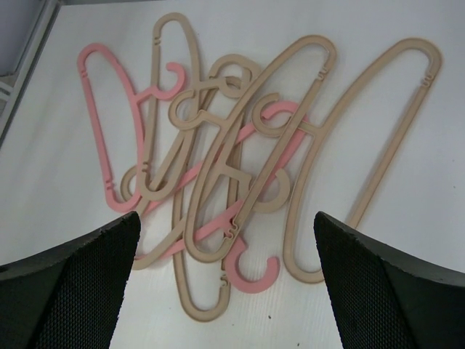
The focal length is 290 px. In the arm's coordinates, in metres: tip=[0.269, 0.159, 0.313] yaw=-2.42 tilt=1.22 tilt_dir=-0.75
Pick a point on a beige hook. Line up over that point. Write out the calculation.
Beige hook: at (204, 177)
Going straight down, the gripper lands at: (283, 253)
Offset right in the image: about -0.118 m
Offset up in the image: about 0.121 m
Image right, in the arm's axes = (cos(yaw), sin(yaw)) = (cos(-2.42), sin(-2.42)) = (-0.751, -0.661)
Image up, in the arm's axes = (-sin(yaw), cos(yaw)) = (0.661, -0.751)
Move = offset right * image right + offset up * image up = -0.118 * (-0.751, -0.661) + 0.121 * (0.661, -0.751) = (0.169, -0.013) m
New position = tip + move = (0.269, 0.159) + (0.169, -0.013) = (0.438, 0.146) m
Length of the move = sqrt(0.169^2 + (-0.013)^2) = 0.169 m
Lined up already (within 0.02 m)? 0.169 >= 0.02, so no
